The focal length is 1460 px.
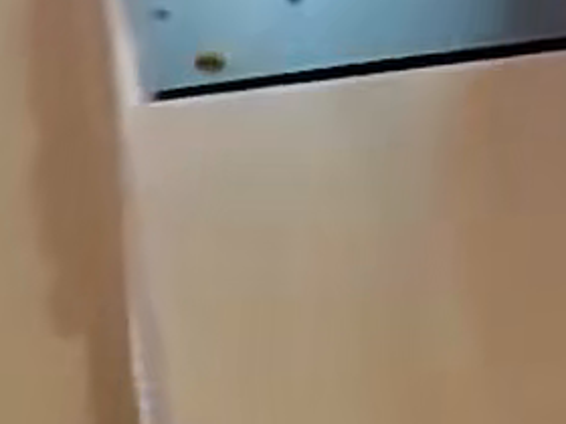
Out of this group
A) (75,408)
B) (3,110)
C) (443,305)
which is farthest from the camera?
(3,110)

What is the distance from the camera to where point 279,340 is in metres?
0.61

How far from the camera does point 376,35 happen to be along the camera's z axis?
27.40 inches

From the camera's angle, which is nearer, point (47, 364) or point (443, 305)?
point (443, 305)

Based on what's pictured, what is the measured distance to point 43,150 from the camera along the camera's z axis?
2.613 ft

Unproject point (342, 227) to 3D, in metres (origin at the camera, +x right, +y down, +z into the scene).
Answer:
(0.026, 0.007, 0.634)

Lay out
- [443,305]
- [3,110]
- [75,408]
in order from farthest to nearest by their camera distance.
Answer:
[3,110] → [75,408] → [443,305]

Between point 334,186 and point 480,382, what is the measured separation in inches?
4.37

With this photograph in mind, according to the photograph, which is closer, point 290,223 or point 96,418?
point 290,223

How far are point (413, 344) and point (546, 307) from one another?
0.06 meters

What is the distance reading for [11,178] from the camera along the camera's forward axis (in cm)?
78.7

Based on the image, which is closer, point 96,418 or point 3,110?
point 96,418

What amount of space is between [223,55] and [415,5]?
10.1 cm

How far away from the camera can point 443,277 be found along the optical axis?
2.030 ft

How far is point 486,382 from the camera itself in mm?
592

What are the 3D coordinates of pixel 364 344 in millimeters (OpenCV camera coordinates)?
(34, 55, 605)

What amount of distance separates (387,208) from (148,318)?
0.378 ft

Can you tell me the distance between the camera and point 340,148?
2.130 ft

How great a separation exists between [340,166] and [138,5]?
0.450 ft

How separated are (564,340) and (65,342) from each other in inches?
10.56

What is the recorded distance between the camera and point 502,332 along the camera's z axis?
1.983ft

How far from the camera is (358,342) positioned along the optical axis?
1.986 ft

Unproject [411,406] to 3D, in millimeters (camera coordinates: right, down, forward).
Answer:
(52, 78, 589)
